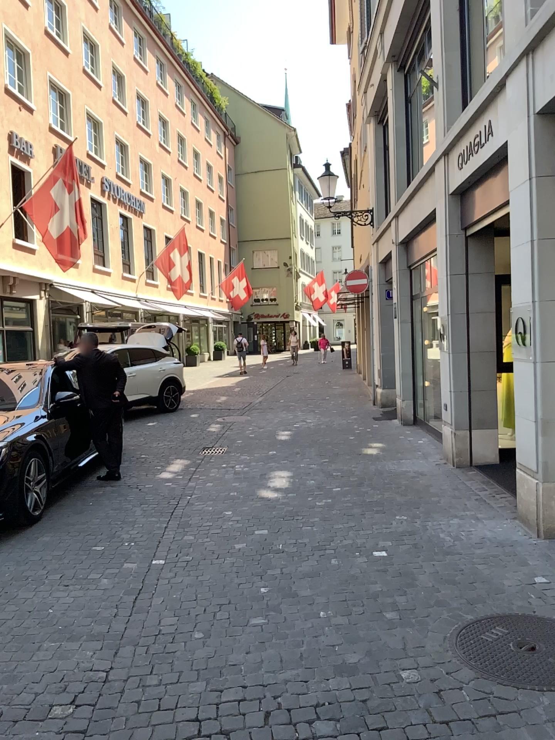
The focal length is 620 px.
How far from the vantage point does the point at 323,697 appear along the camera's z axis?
2736mm

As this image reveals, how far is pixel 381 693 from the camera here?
107 inches

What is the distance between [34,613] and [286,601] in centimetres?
152

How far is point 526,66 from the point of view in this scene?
455 cm

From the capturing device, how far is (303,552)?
4.54 metres

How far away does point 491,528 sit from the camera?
4.78 m

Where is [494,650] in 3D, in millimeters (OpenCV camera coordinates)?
(1054, 1382, 3023)

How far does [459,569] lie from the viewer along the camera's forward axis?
13.3 feet

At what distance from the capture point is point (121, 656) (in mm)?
3191

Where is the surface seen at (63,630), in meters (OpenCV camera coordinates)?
(-1.22, 1.48, 3.49)

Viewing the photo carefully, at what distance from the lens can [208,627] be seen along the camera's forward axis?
11.3ft

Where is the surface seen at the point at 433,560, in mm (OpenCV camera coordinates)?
(1057, 1317, 4219)

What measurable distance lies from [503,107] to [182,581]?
4386mm

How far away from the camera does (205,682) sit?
291cm
